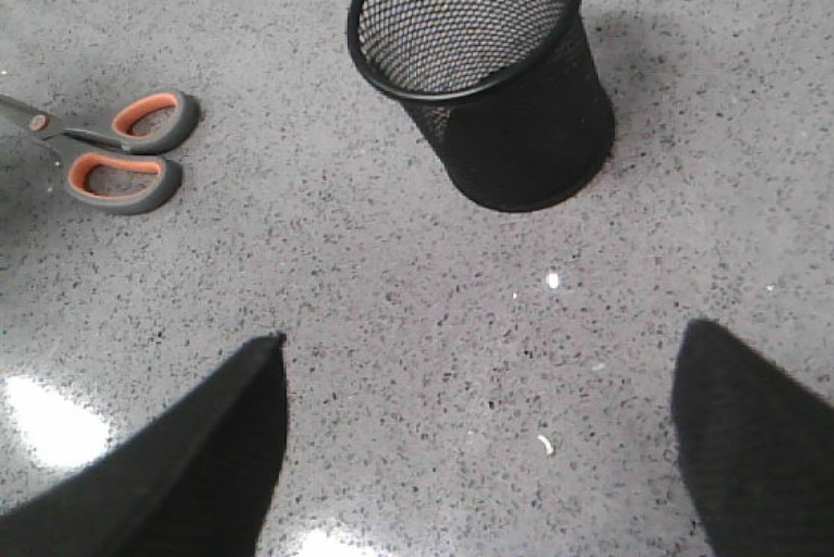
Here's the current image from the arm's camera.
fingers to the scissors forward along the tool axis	30.7 centimetres
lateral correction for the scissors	Left
